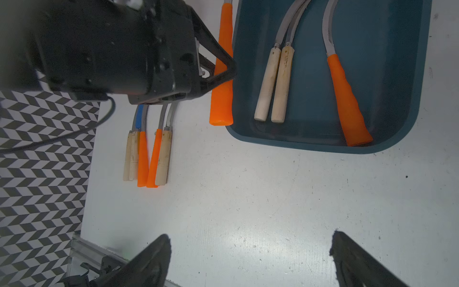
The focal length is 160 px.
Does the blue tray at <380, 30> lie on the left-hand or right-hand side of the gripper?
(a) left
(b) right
b

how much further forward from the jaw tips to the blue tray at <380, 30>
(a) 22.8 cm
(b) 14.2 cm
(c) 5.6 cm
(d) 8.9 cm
a

